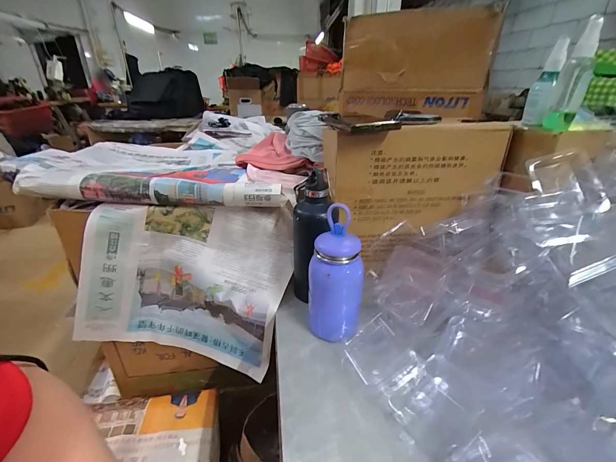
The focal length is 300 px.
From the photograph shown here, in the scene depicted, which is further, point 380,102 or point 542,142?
point 380,102

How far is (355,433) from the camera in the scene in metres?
0.319

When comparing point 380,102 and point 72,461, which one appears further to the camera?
point 380,102

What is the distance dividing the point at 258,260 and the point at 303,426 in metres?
0.273

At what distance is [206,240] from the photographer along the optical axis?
1.753ft

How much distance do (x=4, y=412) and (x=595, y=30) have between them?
0.741 m

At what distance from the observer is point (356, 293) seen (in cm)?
42.5

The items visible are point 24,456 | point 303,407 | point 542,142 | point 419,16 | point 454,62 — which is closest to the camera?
point 24,456

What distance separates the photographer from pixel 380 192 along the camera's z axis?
50.2 centimetres

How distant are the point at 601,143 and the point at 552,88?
0.104 metres

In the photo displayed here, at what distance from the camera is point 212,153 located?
3.003ft

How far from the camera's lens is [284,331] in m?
0.454

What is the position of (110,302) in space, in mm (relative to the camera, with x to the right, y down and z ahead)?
(-348, 126, 526)

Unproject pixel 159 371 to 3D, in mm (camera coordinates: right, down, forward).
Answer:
(-334, 317, 674)

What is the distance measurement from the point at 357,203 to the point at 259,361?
325 millimetres

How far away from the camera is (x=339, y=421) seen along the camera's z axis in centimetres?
33.1

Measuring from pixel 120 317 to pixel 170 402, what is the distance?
0.231m

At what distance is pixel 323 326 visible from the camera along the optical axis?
17.13 inches

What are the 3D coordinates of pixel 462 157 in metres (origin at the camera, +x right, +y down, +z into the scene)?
(0.250, -0.119, 0.486)

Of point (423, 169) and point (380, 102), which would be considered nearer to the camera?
point (423, 169)

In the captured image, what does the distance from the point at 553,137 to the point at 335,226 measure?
34.0 cm

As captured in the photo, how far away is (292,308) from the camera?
49.8 centimetres

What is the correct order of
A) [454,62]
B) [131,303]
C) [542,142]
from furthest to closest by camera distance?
[454,62] → [131,303] → [542,142]
